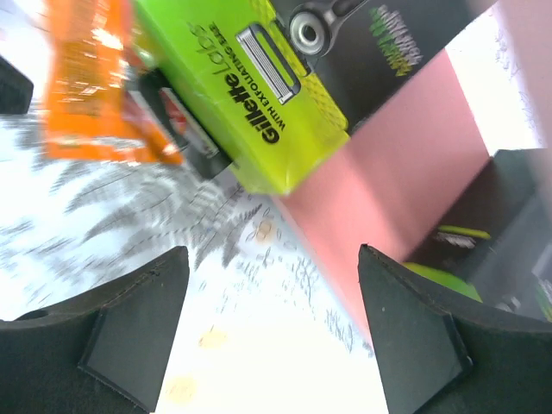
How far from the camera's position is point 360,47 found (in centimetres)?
16.1

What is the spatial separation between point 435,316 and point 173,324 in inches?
3.61

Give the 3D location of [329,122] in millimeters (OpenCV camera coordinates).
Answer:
(25, -41, 157)

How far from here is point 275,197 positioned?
0.23 metres

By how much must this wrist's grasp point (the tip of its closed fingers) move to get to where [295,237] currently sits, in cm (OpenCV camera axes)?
(1.5, 0.0, 9.8)

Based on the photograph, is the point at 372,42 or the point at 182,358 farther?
the point at 182,358

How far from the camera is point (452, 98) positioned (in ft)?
0.89

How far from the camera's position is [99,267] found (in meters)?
0.20

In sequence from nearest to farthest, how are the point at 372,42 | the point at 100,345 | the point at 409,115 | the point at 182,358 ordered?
the point at 100,345 < the point at 372,42 < the point at 182,358 < the point at 409,115

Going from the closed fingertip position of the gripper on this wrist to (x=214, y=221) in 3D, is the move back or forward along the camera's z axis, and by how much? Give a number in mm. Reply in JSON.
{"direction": "forward", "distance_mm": 73}

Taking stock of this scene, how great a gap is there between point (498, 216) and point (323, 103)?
0.16 meters

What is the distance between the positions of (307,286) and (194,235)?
9.4 cm

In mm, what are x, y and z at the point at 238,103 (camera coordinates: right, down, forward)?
(-16, -45, 140)

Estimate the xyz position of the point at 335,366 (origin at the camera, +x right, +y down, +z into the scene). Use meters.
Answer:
(0.047, 0.126, 0.272)

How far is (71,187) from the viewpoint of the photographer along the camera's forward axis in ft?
0.61

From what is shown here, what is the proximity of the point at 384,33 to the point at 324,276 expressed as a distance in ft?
0.55

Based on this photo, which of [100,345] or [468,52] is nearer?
[100,345]

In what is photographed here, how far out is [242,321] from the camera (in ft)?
0.77

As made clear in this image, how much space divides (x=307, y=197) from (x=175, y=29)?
0.12 metres

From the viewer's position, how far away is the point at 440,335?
0.07 m

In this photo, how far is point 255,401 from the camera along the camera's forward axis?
9.65 inches

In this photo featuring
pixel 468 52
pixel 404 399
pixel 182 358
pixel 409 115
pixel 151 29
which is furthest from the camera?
pixel 468 52

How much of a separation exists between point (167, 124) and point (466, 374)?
0.14 m

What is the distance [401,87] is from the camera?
0.17 m

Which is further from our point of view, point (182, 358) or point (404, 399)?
point (182, 358)

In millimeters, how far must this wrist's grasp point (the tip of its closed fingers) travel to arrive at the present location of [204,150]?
57

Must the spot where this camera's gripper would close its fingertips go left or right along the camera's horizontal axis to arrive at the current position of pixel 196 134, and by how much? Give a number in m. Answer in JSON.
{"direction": "left", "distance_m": 0.035}
